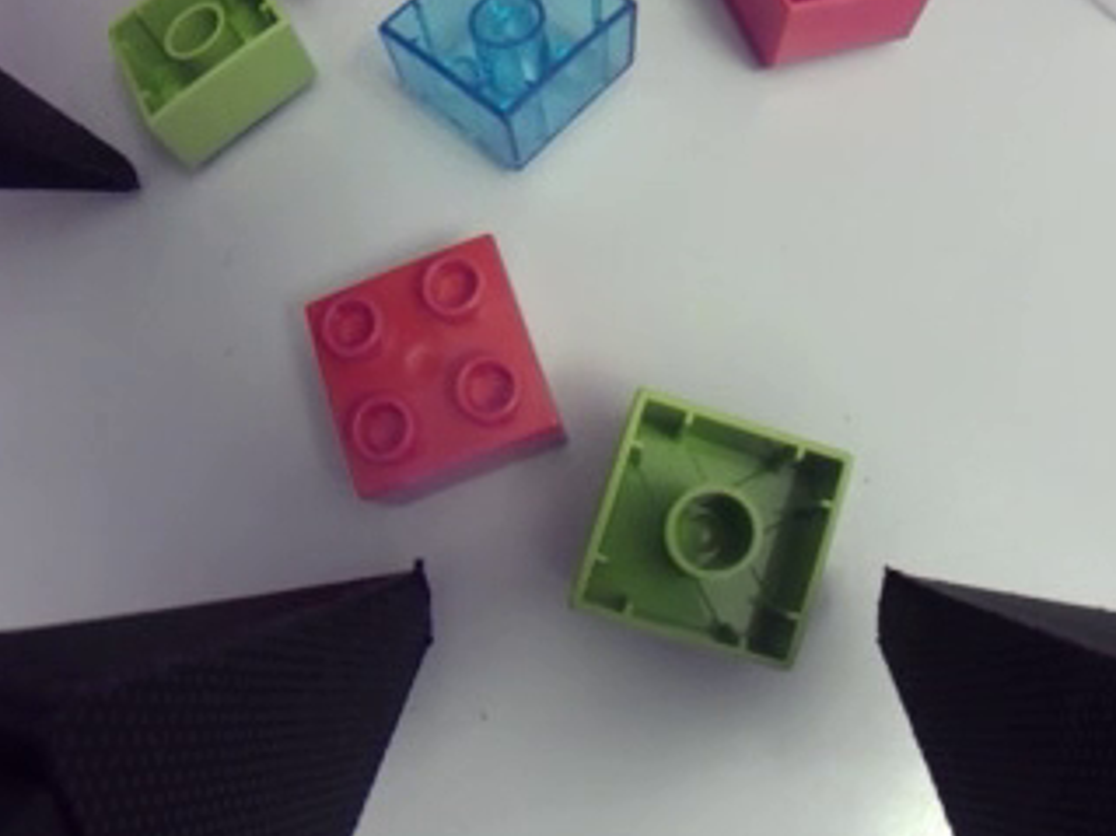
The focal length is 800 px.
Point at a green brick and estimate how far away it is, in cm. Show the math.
Location: (715, 519)
Edge pixels: (606, 496), (820, 563)
Apparent span = √((820 − 606)² + (563 − 496)²) = 224 px
True span ≈ 3.1 cm
Depth = focal length × true span ÷ apparent span = 800 × 3.1 ÷ 224 = 11.1 cm
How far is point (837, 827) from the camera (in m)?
0.12
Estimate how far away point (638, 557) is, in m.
0.11
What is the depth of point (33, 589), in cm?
11.6
